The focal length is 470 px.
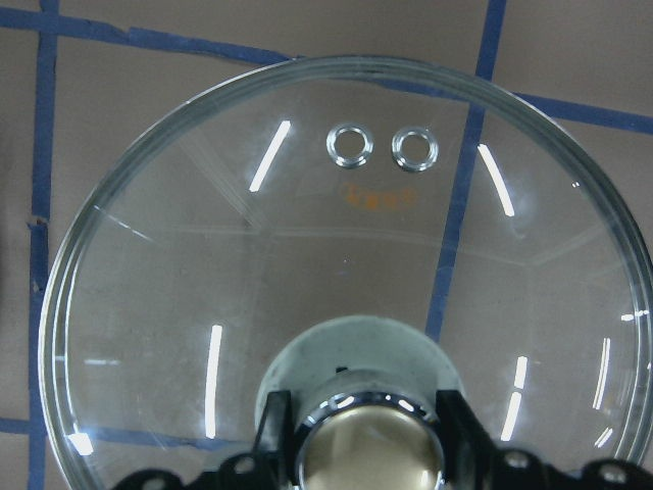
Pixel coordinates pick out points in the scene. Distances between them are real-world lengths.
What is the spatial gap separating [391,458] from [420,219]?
17.1 cm

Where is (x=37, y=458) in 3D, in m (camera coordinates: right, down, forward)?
(-0.184, 0.135, 0.298)

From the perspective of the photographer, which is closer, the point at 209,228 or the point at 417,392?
the point at 417,392

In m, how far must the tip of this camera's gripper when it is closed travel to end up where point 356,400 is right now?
0.032

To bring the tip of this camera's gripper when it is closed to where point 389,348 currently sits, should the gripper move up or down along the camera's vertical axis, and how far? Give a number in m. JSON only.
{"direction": "up", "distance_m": 0.023}

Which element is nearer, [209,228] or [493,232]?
[209,228]

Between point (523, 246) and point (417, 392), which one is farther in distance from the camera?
point (523, 246)

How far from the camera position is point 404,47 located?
0.864ft

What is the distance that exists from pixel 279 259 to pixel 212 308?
0.047 m

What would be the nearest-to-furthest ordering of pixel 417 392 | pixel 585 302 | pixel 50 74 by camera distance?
pixel 417 392
pixel 50 74
pixel 585 302

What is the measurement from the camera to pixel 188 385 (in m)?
0.268

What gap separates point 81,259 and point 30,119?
0.113m

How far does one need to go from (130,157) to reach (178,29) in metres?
0.101

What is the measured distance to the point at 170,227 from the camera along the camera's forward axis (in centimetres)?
24.8

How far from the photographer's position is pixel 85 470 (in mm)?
196

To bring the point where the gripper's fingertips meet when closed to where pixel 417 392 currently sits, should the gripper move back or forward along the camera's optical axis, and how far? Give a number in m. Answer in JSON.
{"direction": "back", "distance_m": 0.019}

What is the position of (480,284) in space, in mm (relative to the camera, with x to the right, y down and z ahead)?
(92, 24, 290)

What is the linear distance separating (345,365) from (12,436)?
259mm

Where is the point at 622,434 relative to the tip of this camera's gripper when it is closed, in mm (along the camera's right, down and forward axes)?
(118, 26, 48)

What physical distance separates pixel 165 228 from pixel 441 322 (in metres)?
0.173

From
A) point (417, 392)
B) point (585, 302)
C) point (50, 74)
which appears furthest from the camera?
point (585, 302)

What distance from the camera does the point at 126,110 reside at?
0.259 meters

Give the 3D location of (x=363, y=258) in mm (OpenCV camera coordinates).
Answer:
(21, 8, 283)

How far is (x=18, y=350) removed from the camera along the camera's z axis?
0.928 ft

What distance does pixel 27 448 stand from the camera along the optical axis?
296 mm

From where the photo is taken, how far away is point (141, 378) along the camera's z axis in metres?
0.252

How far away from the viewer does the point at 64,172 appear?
0.263 meters
